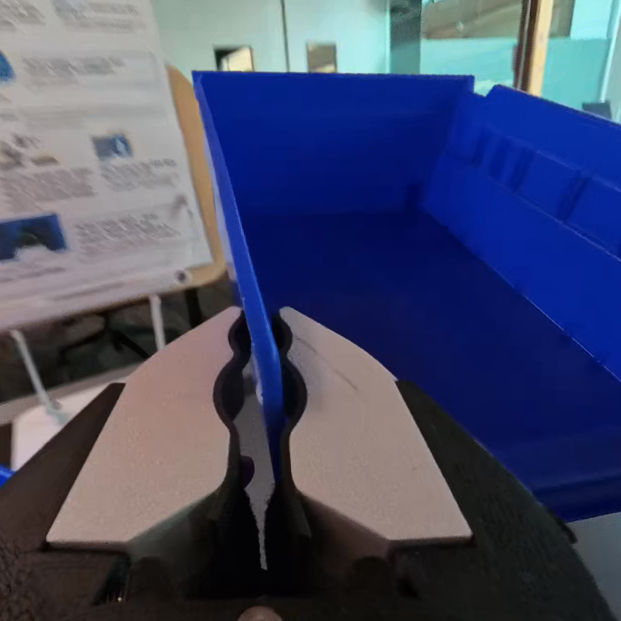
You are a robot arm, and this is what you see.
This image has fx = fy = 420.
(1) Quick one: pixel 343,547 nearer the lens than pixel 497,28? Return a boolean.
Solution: true
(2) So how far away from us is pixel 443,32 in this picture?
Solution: approximately 531.2 cm
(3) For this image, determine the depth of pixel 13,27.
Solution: approximately 37.8 cm
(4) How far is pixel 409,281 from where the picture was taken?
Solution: approximately 29.3 cm
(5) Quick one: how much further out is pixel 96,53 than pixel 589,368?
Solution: approximately 17.7 cm
